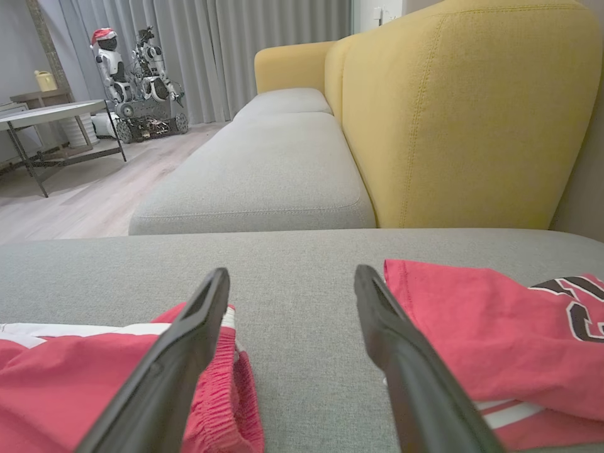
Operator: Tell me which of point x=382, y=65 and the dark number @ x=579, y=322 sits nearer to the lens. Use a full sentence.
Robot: From the camera's viewpoint, the closer of point x=382, y=65 and the dark number @ x=579, y=322 is the dark number @ x=579, y=322.
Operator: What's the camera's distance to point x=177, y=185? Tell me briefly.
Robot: The photo places point x=177, y=185 at a depth of 749 millimeters.
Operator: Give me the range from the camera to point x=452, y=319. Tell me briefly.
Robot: Point x=452, y=319 lies at roughly 240 millimeters from the camera.
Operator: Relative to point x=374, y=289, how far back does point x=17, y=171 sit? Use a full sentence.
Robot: Point x=17, y=171 is more remote from the camera than point x=374, y=289 by 2339 millimeters.
